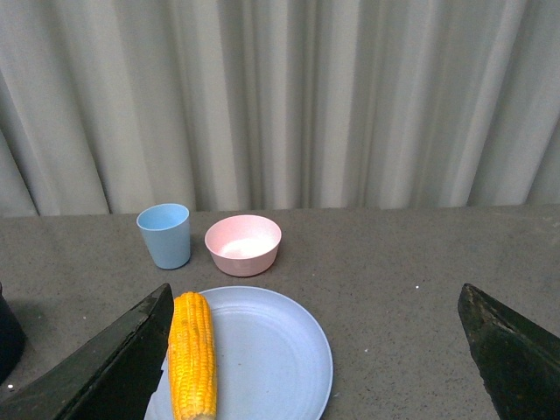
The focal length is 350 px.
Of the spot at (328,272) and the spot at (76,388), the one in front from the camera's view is the spot at (76,388).
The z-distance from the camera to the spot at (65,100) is 58.9 cm.
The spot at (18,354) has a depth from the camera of 40.9 cm.
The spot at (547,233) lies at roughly 62.3 cm from the camera.
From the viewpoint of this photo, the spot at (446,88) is 63.4 cm away.
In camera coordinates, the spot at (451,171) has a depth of 69.3 cm.
